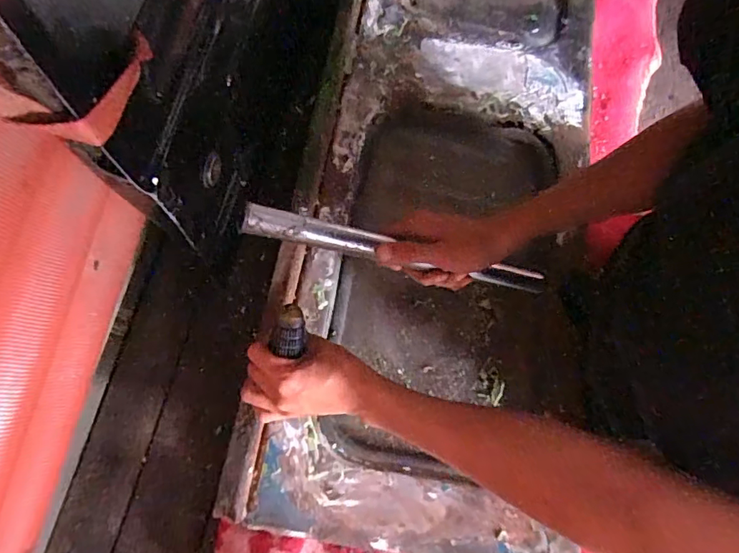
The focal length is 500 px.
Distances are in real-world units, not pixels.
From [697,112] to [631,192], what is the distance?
90mm

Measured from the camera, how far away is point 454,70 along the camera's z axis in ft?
2.260

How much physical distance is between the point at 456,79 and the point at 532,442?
0.504 metres

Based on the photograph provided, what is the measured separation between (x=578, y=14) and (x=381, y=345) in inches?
23.03

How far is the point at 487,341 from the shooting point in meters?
0.611

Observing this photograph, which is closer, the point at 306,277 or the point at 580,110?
the point at 306,277

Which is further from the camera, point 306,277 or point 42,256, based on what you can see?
point 306,277

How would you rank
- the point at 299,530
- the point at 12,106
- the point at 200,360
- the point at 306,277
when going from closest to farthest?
1. the point at 12,106
2. the point at 299,530
3. the point at 306,277
4. the point at 200,360

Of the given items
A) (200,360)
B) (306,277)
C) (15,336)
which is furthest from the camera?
(200,360)

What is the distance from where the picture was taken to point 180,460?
24.50 inches

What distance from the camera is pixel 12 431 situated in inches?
15.53

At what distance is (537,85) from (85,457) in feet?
2.491

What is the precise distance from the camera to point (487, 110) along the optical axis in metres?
0.673

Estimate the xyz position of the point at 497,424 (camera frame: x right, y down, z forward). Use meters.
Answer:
(0.107, 0.121, 0.421)

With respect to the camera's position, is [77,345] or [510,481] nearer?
[510,481]

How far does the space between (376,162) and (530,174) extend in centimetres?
21.0

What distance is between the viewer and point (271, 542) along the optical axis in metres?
0.564

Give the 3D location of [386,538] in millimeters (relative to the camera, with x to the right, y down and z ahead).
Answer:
(19, 265, 532)

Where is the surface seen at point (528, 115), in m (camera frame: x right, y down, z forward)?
(0.226, -0.230, 0.677)

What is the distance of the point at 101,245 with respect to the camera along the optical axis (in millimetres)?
478

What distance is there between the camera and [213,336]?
674 mm

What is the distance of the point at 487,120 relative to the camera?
67.4cm

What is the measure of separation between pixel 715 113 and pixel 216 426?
25.10 inches
